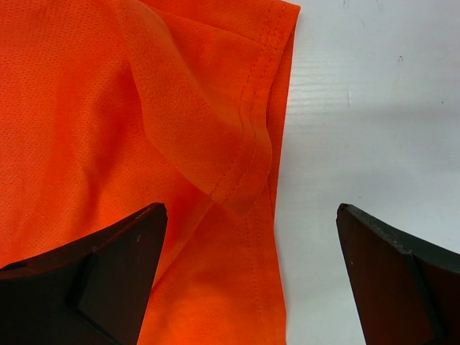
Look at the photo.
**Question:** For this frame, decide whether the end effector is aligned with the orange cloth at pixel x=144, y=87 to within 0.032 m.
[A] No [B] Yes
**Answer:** A

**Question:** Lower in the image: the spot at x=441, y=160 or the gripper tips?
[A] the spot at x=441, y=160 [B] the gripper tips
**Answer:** B

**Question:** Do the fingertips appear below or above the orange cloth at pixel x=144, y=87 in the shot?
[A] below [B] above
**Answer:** A

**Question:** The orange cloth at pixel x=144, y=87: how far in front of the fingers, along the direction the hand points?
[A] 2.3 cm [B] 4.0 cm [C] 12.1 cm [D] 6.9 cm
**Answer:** A

